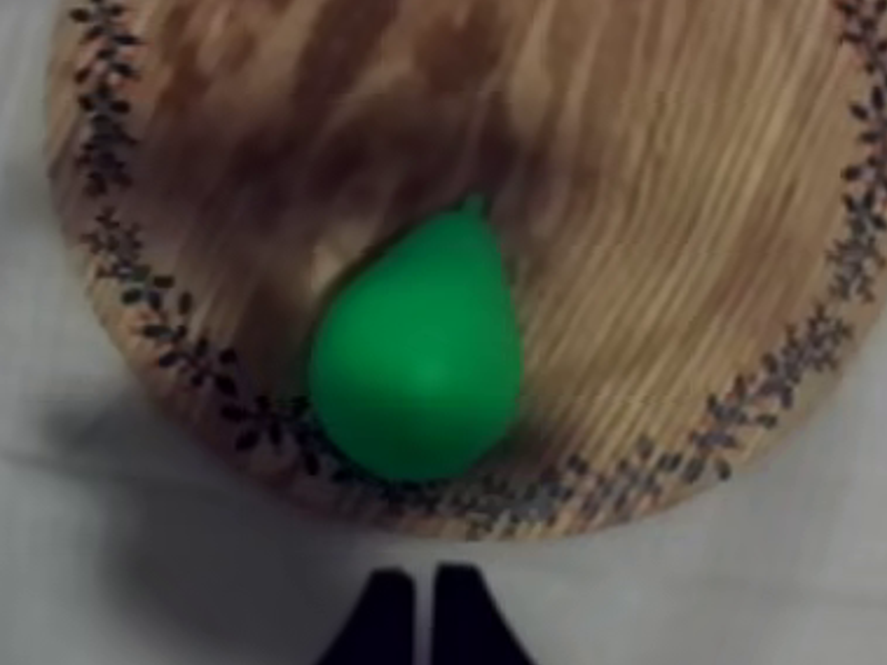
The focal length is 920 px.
Query: Camera distance of the pear at pixel (417, 361)? Report lengths in inches. Roughly is fine. Just the number.
Result: 10
Query: Estimate depth: the board at pixel (677, 144). Report lengths in inches. Roughly is fine. Just the number.
Result: 11
Query: Distance, the board at pixel (677, 144) to the pear at pixel (417, 361)? Report lengths in inches. Roughly is fine. Just the number.
Result: 5
